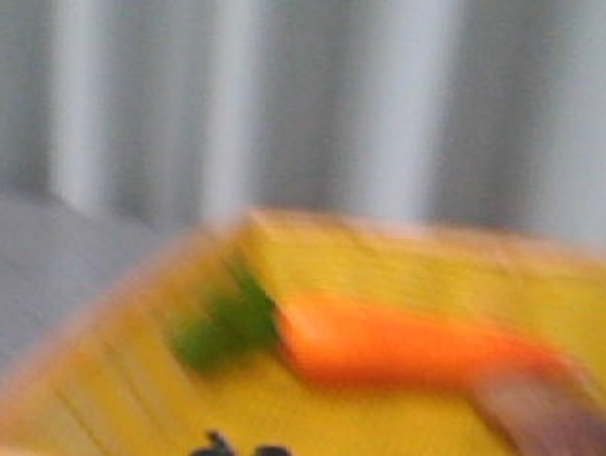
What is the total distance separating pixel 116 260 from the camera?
639 mm

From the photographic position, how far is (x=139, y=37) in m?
0.729

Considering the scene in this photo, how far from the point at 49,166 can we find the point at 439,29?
35.4 centimetres

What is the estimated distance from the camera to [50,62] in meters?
0.772

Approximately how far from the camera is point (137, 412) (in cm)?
38.3

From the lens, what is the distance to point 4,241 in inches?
25.89

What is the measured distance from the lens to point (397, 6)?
65.7cm

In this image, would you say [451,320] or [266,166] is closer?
[451,320]

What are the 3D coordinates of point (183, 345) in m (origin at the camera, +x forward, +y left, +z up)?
(0.427, 0.055, -0.054)

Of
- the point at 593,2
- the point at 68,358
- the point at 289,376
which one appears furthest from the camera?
the point at 593,2

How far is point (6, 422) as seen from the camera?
0.317 metres

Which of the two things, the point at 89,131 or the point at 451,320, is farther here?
the point at 89,131

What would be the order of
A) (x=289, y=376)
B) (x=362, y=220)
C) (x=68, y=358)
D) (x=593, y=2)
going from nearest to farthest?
(x=68, y=358), (x=289, y=376), (x=593, y=2), (x=362, y=220)

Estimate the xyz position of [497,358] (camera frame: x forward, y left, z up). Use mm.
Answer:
(445, -90, -61)

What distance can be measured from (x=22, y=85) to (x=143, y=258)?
0.749ft

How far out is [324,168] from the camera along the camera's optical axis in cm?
72.7

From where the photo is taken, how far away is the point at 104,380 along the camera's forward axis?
0.370 m

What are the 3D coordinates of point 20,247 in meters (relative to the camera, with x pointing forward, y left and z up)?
(0.651, 0.199, -0.013)

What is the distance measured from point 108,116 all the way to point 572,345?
0.419 metres

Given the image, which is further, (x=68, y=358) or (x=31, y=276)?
(x=31, y=276)

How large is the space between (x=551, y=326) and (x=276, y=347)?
0.457 ft

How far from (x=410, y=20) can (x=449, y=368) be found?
0.952ft

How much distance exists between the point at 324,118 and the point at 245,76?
6.8cm
